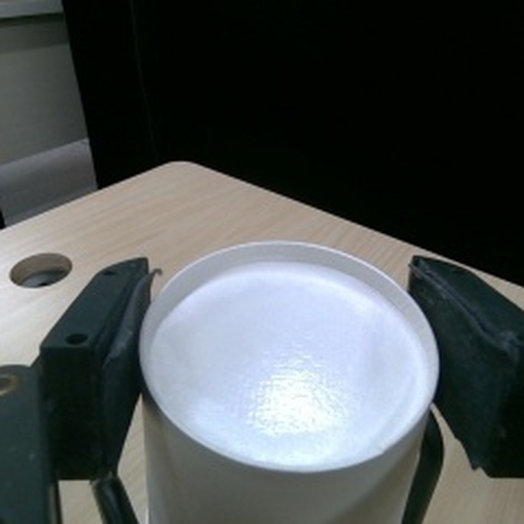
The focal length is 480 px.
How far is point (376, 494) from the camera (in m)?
0.075
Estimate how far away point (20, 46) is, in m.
1.437
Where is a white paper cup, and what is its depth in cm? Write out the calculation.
Location: (289, 361)
Edges: (145, 383), (435, 383)
Apparent size = 435 - 145 = 290 px
True size ≈ 4.9 cm
Distance = focal length * true size / apparent size = 480 * 4.9 / 290 = 8.1 cm
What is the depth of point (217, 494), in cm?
7.5
